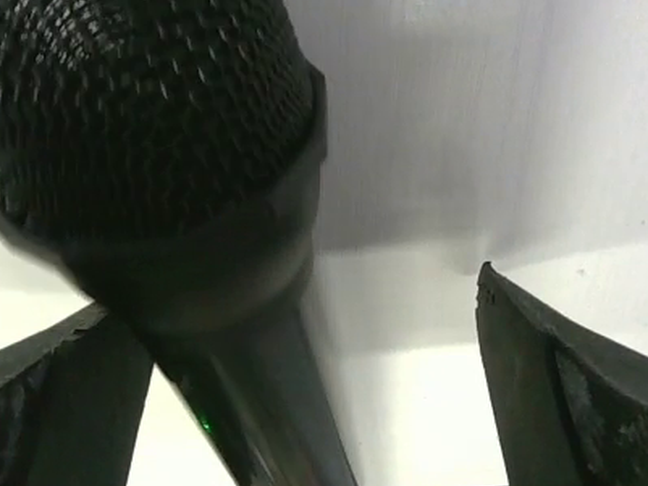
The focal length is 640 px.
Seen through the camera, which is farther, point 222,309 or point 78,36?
point 222,309

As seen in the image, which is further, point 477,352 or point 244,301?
point 477,352

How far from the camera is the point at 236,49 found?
0.259ft

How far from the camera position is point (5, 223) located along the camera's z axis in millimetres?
89

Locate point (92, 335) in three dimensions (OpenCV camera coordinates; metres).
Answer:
(-0.040, 0.016, 0.112)

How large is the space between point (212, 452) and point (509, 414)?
0.117 meters

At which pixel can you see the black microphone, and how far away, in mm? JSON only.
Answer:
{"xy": [128, 71], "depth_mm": 75}

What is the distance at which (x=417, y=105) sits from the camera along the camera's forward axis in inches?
4.79

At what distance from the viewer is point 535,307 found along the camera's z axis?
0.116 metres

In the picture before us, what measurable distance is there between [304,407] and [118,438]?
37 millimetres

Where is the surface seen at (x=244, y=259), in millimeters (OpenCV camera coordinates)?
(-11, 2, 88)

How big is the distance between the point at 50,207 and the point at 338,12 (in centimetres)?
5.7

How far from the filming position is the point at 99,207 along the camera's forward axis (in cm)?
8.3

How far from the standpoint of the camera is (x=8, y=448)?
0.277 feet

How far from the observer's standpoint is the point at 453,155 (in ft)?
0.429

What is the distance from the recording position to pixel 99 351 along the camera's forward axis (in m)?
0.114

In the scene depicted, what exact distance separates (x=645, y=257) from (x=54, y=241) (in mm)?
137

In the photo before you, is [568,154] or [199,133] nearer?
[199,133]
